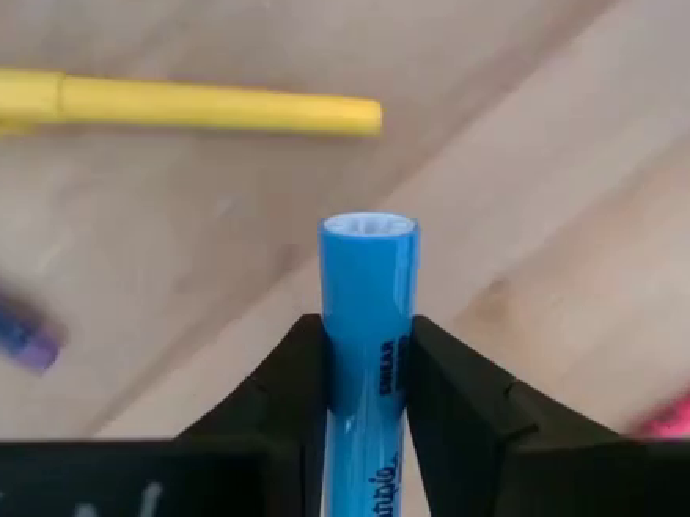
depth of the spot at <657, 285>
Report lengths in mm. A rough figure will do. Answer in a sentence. Its depth is about 178 mm.
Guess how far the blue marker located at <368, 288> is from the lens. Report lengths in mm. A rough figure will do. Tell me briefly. Roughly 85 mm from the viewpoint.
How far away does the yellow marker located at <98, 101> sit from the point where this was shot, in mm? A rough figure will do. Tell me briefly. Maybe 114 mm.
